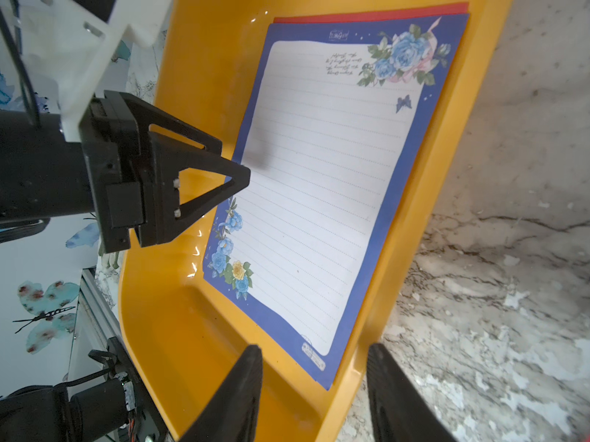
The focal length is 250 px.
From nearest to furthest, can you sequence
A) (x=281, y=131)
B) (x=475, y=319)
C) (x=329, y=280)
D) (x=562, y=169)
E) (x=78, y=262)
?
(x=562, y=169), (x=475, y=319), (x=329, y=280), (x=281, y=131), (x=78, y=262)

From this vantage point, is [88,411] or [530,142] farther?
[88,411]

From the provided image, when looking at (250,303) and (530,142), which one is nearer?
(530,142)

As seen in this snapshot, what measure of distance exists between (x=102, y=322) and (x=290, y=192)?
498 mm

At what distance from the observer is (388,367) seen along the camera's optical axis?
7.9cm

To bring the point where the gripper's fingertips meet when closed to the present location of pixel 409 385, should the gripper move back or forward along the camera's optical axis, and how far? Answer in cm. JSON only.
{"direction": "back", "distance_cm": 2.3}

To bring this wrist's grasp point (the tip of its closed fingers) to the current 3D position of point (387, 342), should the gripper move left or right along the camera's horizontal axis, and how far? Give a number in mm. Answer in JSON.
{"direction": "right", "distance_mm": 59}

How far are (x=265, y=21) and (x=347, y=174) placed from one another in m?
0.169

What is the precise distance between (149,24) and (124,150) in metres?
0.062

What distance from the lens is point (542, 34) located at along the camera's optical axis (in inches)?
4.91

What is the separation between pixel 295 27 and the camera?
21.4cm

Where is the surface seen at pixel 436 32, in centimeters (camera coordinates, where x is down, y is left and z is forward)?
(-11.0, -8.9, 14.9)

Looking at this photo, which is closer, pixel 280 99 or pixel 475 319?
pixel 475 319

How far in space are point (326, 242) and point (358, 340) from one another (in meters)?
0.092

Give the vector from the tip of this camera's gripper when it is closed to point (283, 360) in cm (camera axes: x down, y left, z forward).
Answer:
(6.4, 1.5, 12.4)

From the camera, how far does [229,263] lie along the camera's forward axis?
0.845 ft

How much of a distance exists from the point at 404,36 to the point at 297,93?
0.087 metres

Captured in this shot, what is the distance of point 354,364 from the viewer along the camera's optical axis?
10.9 centimetres

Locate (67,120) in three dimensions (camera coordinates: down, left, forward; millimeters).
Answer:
(-46, 112, 128)

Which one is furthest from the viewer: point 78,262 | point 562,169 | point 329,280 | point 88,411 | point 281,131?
point 78,262

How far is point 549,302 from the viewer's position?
12.1 centimetres

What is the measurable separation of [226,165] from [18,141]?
0.096 meters

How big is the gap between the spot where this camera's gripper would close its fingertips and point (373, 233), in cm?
10.1

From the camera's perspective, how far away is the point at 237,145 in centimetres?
25.6

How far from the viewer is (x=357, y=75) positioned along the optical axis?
7.11 inches

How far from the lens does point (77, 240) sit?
54.9 centimetres

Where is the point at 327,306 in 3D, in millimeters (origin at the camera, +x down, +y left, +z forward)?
(62, -26, 191)
